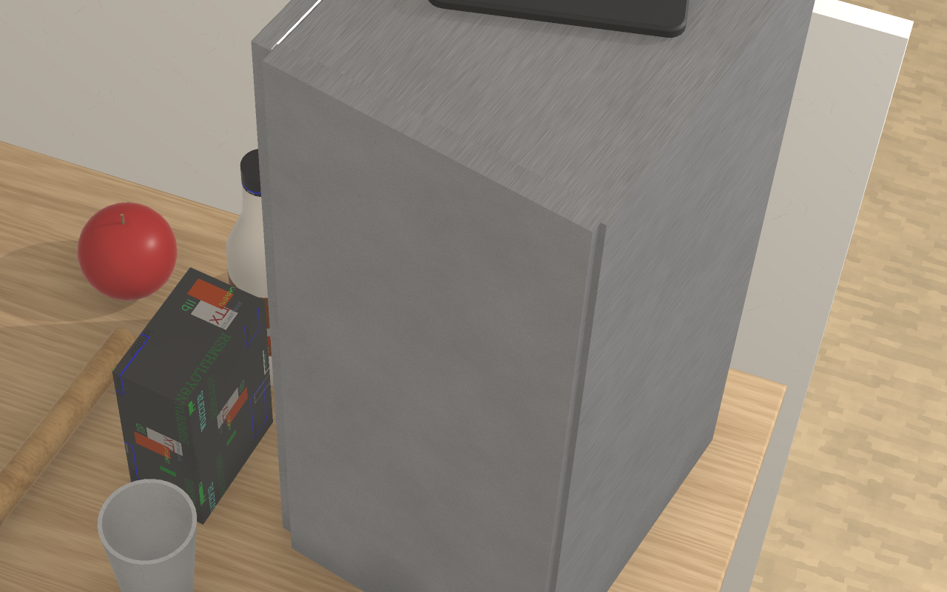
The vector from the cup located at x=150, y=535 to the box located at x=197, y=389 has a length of 0.13 m.
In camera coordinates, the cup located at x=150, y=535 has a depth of 1.54 m.
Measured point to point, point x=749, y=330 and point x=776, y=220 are 0.17 m apart.
